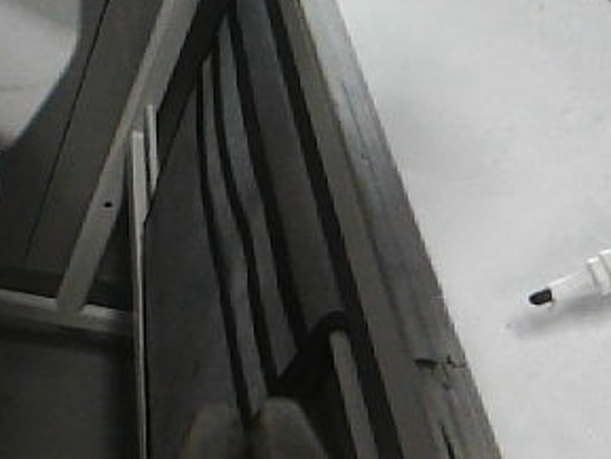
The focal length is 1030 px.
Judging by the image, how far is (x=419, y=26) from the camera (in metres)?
0.50

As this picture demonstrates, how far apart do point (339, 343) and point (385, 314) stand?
8.7cm

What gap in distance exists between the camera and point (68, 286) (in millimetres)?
1384

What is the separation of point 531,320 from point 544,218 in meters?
0.05

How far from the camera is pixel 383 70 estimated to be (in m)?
0.49

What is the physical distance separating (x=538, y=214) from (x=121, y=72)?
0.86 meters

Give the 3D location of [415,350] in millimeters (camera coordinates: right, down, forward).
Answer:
(39, 42, 369)

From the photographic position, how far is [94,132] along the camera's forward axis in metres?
1.23

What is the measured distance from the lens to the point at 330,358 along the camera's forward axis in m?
0.49

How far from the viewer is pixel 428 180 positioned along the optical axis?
42.7 cm

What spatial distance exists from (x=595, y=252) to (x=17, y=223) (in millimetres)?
1057

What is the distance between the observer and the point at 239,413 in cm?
62.6

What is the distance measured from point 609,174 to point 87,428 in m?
1.04

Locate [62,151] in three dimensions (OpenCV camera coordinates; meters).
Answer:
(-0.296, -0.095, 1.243)

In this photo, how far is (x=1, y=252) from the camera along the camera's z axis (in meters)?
1.35

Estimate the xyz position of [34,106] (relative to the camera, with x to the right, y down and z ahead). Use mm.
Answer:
(-42, -19, 160)

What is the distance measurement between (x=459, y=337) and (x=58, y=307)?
3.664ft

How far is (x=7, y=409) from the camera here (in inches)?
51.89
